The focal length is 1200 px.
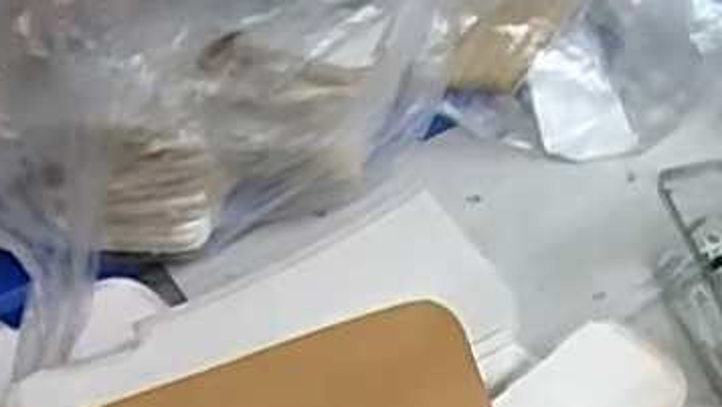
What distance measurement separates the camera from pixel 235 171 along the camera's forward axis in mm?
528

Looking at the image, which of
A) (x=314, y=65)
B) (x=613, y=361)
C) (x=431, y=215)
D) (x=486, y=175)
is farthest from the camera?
(x=486, y=175)

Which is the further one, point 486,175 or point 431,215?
point 486,175

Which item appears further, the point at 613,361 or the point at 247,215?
the point at 247,215

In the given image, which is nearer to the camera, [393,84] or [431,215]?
[431,215]

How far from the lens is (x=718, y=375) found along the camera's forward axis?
1.560ft

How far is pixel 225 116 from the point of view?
50.9 cm

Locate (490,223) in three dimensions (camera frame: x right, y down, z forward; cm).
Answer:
(6.3, 1.0, 58.4)

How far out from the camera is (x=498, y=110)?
628 millimetres

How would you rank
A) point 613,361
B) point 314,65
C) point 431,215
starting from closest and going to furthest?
point 613,361
point 431,215
point 314,65

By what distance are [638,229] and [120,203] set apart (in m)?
0.238

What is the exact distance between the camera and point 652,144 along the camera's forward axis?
615 mm

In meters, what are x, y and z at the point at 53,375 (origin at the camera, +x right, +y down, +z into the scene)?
(-0.106, 0.060, 0.426)

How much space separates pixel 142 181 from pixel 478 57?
18.1 cm

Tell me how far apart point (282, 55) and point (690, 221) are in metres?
0.207

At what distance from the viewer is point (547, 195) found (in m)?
0.595

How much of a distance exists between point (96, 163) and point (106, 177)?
1.0 cm

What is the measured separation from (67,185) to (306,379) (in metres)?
0.162

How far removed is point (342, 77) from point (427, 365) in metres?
0.156

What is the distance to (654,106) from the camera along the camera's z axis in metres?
0.618

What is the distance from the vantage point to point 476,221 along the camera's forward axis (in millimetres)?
584

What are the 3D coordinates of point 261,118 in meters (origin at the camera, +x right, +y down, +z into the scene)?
(-0.041, -0.036, 0.515)

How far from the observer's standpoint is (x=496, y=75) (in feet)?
1.964
